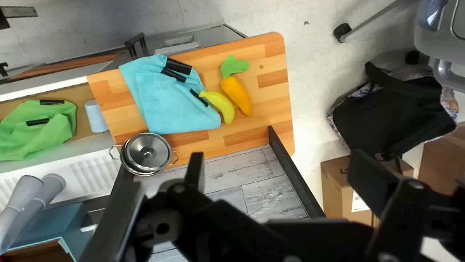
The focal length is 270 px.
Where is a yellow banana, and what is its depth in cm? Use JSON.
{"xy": [220, 105], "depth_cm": 52.8}
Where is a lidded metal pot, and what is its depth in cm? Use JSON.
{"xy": [146, 152], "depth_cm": 56.5}
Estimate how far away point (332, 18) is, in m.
1.04
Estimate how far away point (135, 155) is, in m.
0.57
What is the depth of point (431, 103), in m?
0.91
